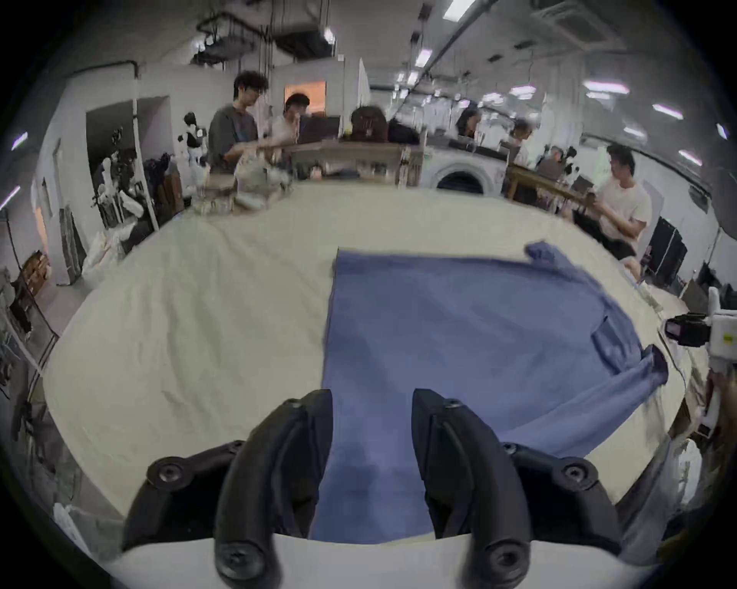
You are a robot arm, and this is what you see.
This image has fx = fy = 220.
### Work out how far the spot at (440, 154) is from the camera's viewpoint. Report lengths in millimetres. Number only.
1094

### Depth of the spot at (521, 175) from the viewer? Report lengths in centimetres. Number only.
109.1

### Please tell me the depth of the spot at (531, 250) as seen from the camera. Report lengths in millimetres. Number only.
424

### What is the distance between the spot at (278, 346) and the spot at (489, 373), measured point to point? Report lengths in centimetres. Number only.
23.9

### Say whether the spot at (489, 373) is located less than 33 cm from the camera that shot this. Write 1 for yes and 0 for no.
1

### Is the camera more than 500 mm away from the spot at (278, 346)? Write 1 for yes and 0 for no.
0

